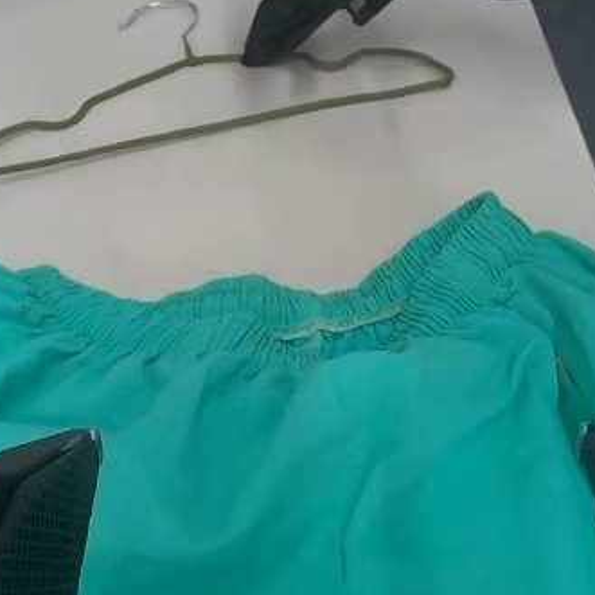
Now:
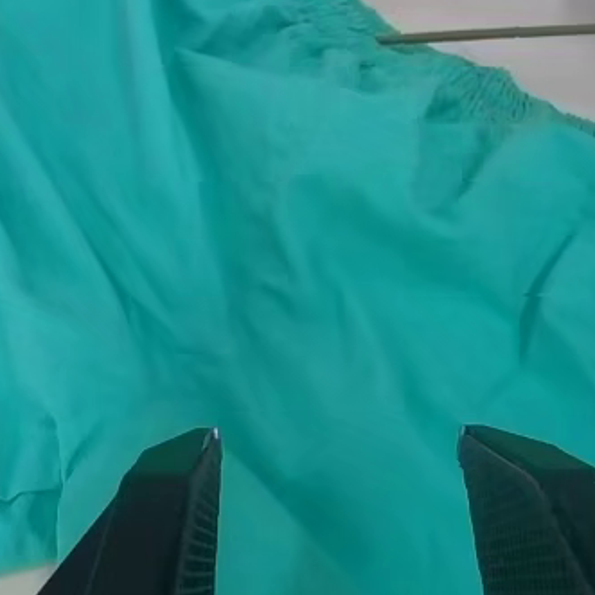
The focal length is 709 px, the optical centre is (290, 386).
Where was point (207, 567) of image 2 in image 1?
on the gripper
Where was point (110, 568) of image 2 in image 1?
on the gripper
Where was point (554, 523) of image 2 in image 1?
on the gripper
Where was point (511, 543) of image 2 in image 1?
on the gripper
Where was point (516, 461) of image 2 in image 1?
on the gripper
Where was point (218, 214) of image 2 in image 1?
out of view
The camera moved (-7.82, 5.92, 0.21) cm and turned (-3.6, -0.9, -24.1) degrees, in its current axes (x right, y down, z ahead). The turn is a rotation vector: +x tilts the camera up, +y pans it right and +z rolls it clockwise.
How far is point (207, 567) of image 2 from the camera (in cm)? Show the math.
Same point in image 1: it moves with the camera, so can't triangulate
Depth by eye ~ 8.2 cm
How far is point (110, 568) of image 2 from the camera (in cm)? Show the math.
Same point in image 1: it moves with the camera, so can't triangulate
Depth by eye ~ 6.9 cm
